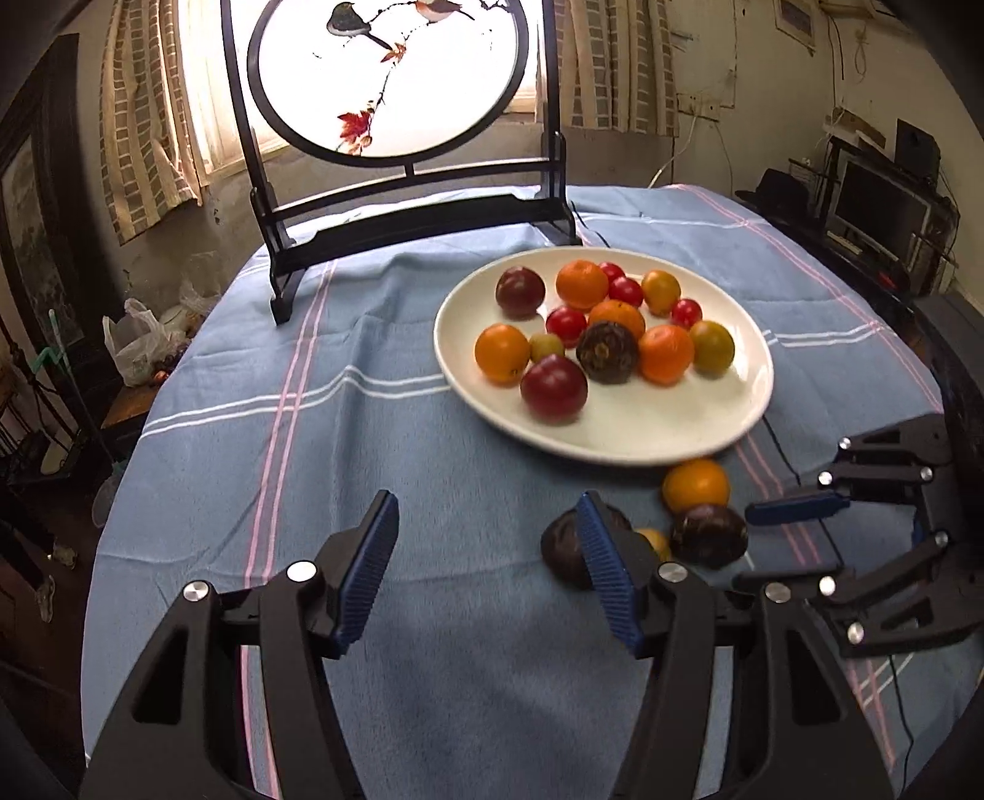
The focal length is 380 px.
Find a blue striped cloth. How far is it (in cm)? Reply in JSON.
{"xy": [486, 679], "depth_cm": 13.6}
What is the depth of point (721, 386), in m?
0.238
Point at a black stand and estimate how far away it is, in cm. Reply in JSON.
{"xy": [548, 212], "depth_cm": 42.0}
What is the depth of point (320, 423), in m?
0.248
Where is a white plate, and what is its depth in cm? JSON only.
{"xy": [637, 423], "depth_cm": 22.6}
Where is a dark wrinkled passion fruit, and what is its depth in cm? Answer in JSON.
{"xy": [606, 348], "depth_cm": 23.6}
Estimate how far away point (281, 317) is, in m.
0.357
